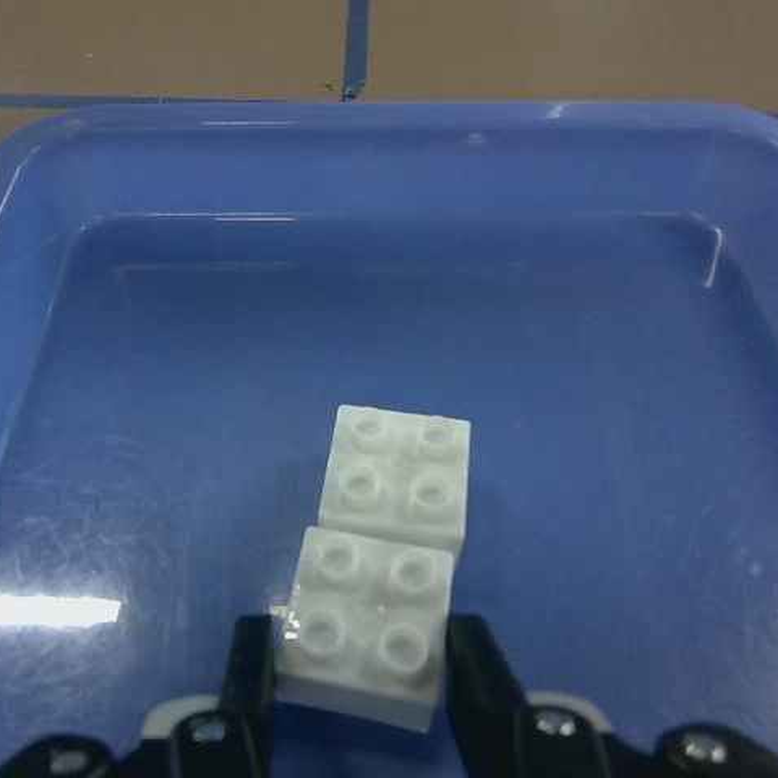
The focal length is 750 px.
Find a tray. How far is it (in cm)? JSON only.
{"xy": [70, 482], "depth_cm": 19.7}
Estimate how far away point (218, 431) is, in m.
0.21
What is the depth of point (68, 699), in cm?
16.2
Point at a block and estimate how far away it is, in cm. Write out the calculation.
Position in the image: (362, 631)
Edges: (351, 713), (383, 541)
Apparent span = sqrt((383 - 351)**2 + (713 - 541)**2) = 175 px
Actual span ~ 3.5 cm
Depth = focal length * actual span / apparent span = 750 * 3.5 / 175 = 15.0 cm
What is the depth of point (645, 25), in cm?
35.0
